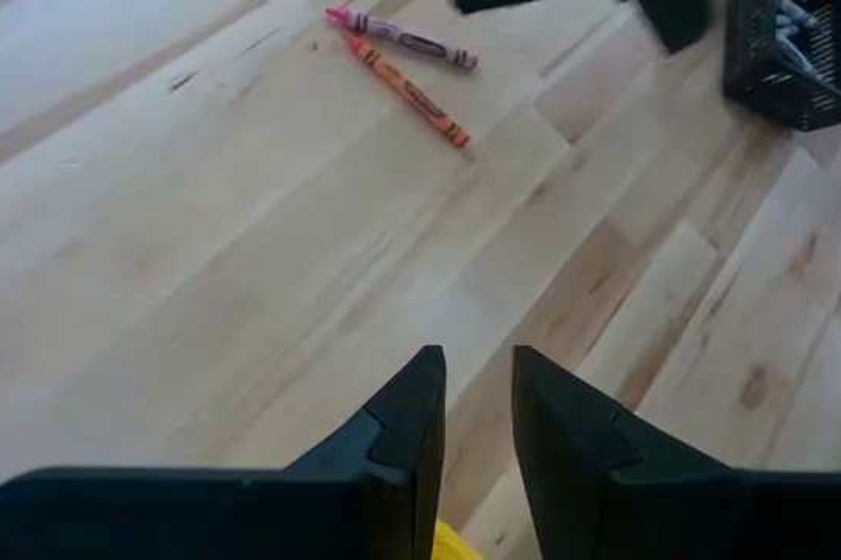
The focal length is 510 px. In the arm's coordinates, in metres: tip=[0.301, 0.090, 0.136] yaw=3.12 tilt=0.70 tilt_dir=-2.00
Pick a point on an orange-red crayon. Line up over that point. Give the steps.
Orange-red crayon: at (368, 55)
Where the gripper would land: (360, 405)
Gap right in the picture ~ -0.006 m
Gap up in the picture ~ 0.193 m
Picture right, in the arm's axes = (cos(yaw), sin(yaw)) = (cos(3.12), sin(3.12)) = (-1.000, 0.022)
Picture up, in the arm's axes = (-sin(yaw), cos(yaw)) = (-0.022, -1.000)
Move = gap right * picture right + gap up * picture up = -0.006 * (-1.000, 0.022) + 0.193 * (-0.022, -1.000) = (0.002, -0.193) m
New position = tip + move = (0.301, 0.090) + (0.002, -0.193) = (0.303, -0.103) m
Length of the move = sqrt(0.002**2 + (-0.193)**2) = 0.193 m
Lined up before moving (within 0.02 m)? 0.193 >= 0.02, so no
